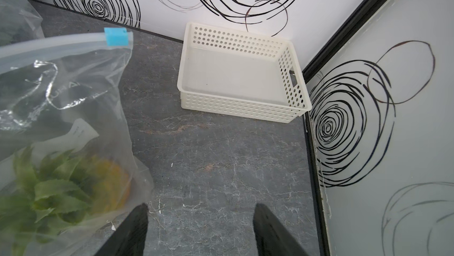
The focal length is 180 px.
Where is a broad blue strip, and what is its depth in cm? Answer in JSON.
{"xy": [116, 35], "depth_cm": 12.3}
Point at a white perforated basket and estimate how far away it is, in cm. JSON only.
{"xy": [240, 73], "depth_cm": 57.4}
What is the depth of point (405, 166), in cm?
30.9
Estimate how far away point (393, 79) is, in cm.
36.3
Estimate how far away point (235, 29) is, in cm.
58.3
